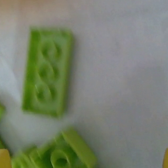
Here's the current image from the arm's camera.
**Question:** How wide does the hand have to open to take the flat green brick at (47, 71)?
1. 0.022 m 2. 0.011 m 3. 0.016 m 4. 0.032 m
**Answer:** 4

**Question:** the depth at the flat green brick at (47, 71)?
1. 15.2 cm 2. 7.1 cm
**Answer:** 1

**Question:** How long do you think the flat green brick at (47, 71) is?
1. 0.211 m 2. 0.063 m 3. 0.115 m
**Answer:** 2

